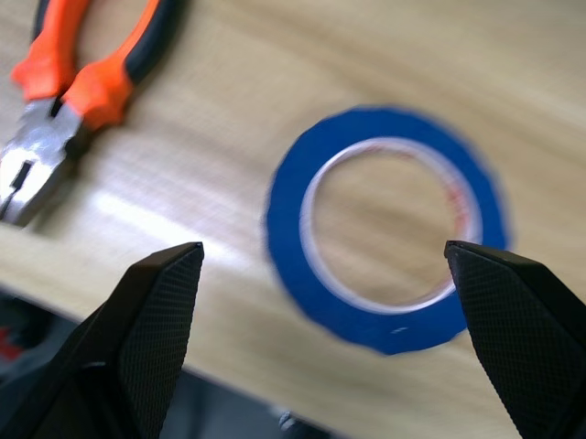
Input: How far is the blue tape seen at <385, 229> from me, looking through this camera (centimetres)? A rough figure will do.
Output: 17 cm, roughly.
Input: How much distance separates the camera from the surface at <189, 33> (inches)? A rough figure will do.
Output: It's roughly 7 in from the lens.
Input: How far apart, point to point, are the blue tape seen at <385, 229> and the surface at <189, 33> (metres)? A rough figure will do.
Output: Best guess: 0.14 m.
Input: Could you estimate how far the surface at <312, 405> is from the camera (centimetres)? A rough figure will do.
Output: 16 cm, roughly.
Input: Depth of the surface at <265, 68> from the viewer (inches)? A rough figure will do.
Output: The camera is 7 in from the surface at <265, 68>.
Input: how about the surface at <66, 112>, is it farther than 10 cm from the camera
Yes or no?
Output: yes
